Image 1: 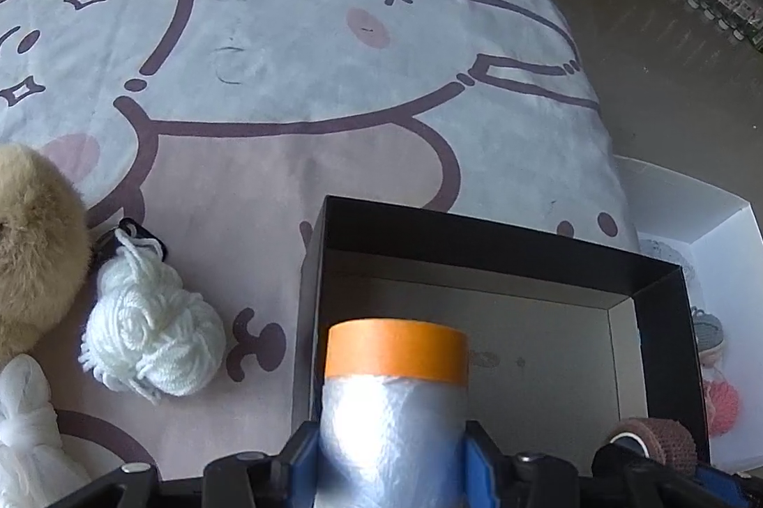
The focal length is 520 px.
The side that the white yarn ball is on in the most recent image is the left.
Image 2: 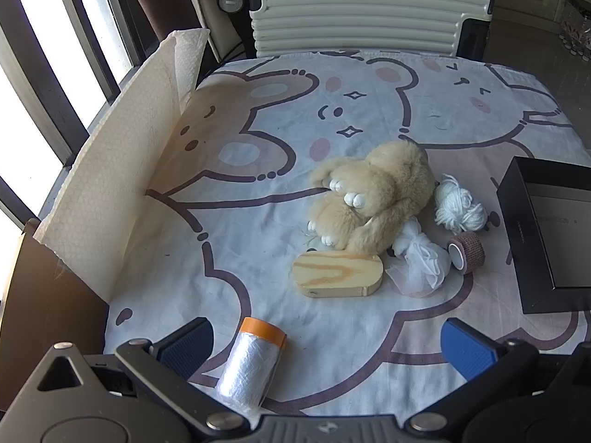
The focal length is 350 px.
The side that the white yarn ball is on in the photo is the right.
